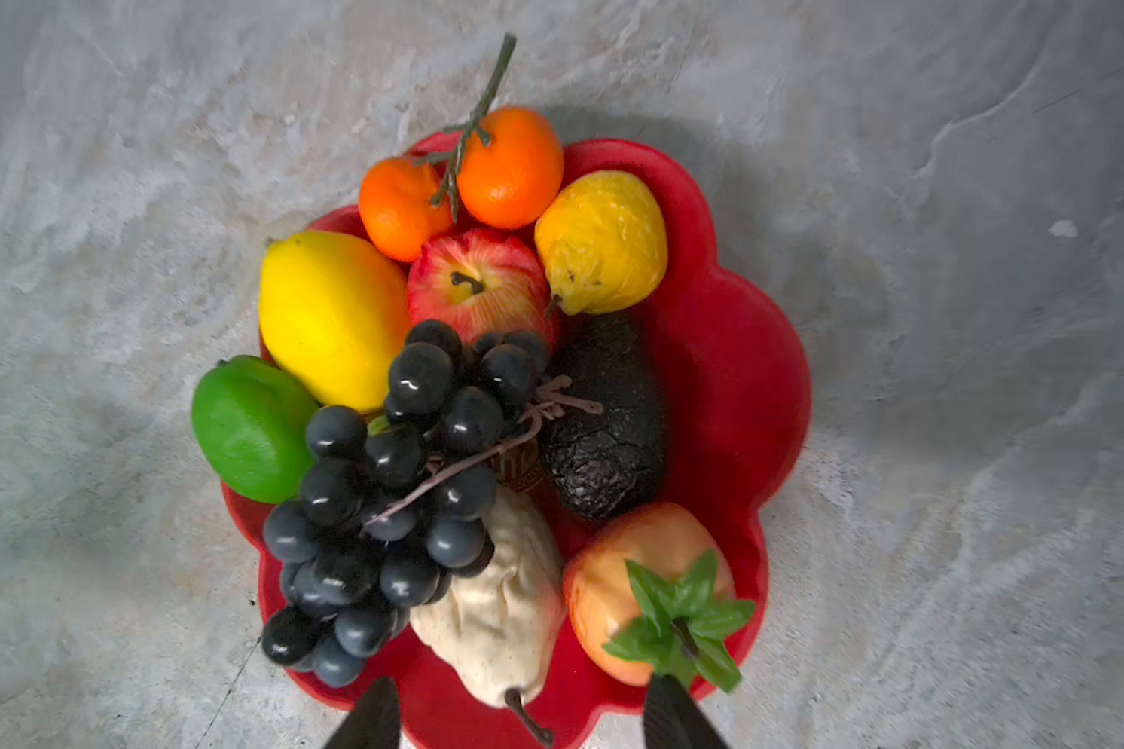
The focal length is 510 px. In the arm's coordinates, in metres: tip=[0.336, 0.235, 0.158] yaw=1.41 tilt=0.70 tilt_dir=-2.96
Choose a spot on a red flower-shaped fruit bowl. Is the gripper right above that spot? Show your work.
Red flower-shaped fruit bowl: pixel (739, 376)
Going straight down, the gripper lands at: (578, 622)
Error right in the picture ≈ 0.060 m
Error up in the picture ≈ 0.081 m
Picture right, in the arm's axes = (cos(yaw), sin(yaw)) = (cos(1.41), sin(1.41)) = (0.160, 0.987)
Picture up, in the arm's axes = (-sin(yaw), cos(yaw)) = (-0.987, 0.160)
Move = error right × picture right + error up × picture up = 0.060 × (0.160, 0.987) + 0.081 × (-0.987, 0.160) = (-0.070, 0.072) m
New position = tip + move = (0.336, 0.235) + (-0.070, 0.072) = (0.266, 0.307) m
Length of the move = √((-0.070)² + 0.072²) = 0.100 m
Lined up (within 0.02 m)? 0.100 ≥ 0.02, so no
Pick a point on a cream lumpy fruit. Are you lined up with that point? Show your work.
Cream lumpy fruit: pixel (503, 595)
Going straight down, the gripper lands at: (578, 622)
Error right in the picture ≈ -0.027 m
Error up in the picture ≈ 0.006 m
Picture right, in the arm's axes = (cos(yaw), sin(yaw)) = (cos(1.41), sin(1.41)) = (0.160, 0.987)
Picture up, in the arm's axes = (-sin(yaw), cos(yaw)) = (-0.987, 0.160)
Move = error right × picture right + error up × picture up = -0.027 × (0.160, 0.987) + 0.006 × (-0.987, 0.160) = (-0.010, -0.026) m
New position = tip + move = (0.336, 0.235) + (-0.010, -0.026) = (0.326, 0.209) m
Length of the move = √((-0.010)² + (-0.026)²) = 0.028 m
Lined up (within 0.02 m)? 0.028 ≥ 0.02, so no
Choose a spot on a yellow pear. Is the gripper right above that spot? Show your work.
Yellow pear: pixel (601, 238)
Going straight down, the gripper lands at: (578, 622)
Error right in the picture ≈ 0.011 m
Error up in the picture ≈ 0.126 m
Picture right, in the arm's axes = (cos(yaw), sin(yaw)) = (cos(1.41), sin(1.41)) = (0.160, 0.987)
Picture up, in the arm's axes = (-sin(yaw), cos(yaw)) = (-0.987, 0.160)
Move = error right × picture right + error up × picture up = 0.011 × (0.160, 0.987) + 0.126 × (-0.987, 0.160) = (-0.123, 0.031) m
New position = tip + move = (0.336, 0.235) + (-0.123, 0.031) = (0.213, 0.266) m
Length of the move = √((-0.123)² + 0.031²) = 0.127 m
Lined up (within 0.02 m)? 0.127 ≥ 0.02, so no
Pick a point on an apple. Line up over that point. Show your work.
Apple: pixel (472, 282)
Going straight down, the gripper lands at: (578, 622)
Error right in the picture ≈ -0.040 m
Error up in the picture ≈ 0.117 m
Picture right, in the arm's axes = (cos(yaw), sin(yaw)) = (cos(1.41), sin(1.41)) = (0.160, 0.987)
Picture up, in the arm's axes = (-sin(yaw), cos(yaw)) = (-0.987, 0.160)
Move = error right × picture right + error up × picture up = -0.040 × (0.160, 0.987) + 0.117 × (-0.987, 0.160) = (-0.122, -0.021) m
New position = tip + move = (0.336, 0.235) + (-0.122, -0.021) = (0.214, 0.214) m
Length of the move = √((-0.122)² + (-0.021)²) = 0.124 m
Lined up before moving (within 0.02 m)? 0.124 ≥ 0.02, so no
